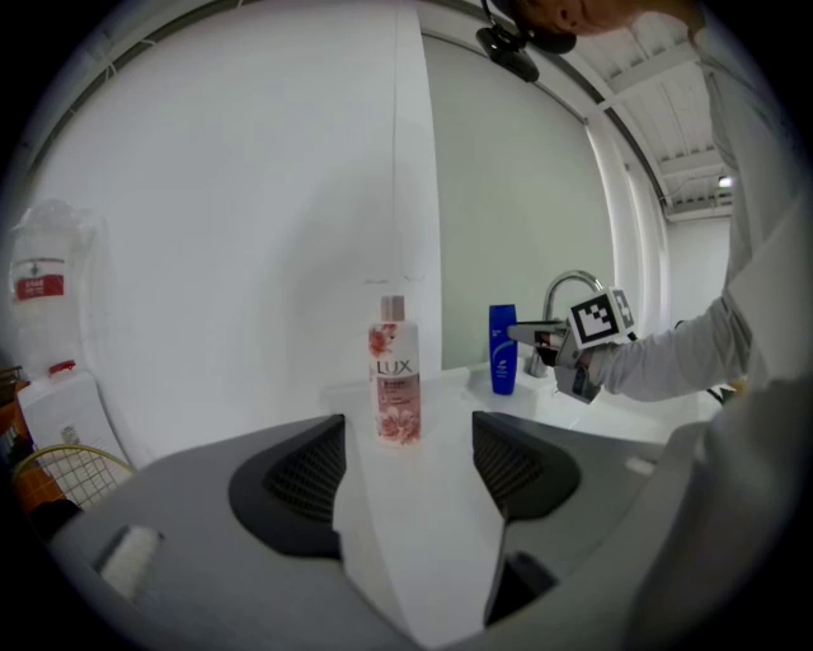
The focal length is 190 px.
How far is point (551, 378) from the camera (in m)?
0.41
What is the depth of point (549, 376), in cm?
41.6
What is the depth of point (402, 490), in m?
0.18
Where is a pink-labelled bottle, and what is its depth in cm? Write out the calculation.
Pixel: (394, 373)
Edge pixels: (369, 370), (418, 368)
Size in pixels = sqrt((418 - 369)^2 + (370 - 368)^2) = 49 px
Real size ≈ 6.4 cm
Distance from the camera = focal length * real size / size in pixels = 190 * 6.4 / 49 = 24.8 cm
